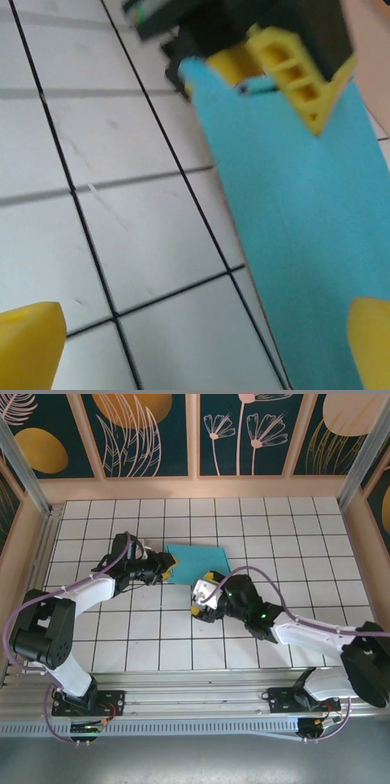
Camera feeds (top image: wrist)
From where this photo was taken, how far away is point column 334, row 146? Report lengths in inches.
Around 6.7 inches.
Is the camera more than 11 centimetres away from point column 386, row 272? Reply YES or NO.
YES
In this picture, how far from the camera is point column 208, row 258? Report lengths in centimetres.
26.6 centimetres, roughly.
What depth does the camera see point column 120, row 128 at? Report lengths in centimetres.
It's about 29.7 centimetres away.
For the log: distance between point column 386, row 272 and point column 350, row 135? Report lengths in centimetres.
Approximately 7.9 centimetres.
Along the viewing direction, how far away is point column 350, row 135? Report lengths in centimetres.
18.5 centimetres, roughly.
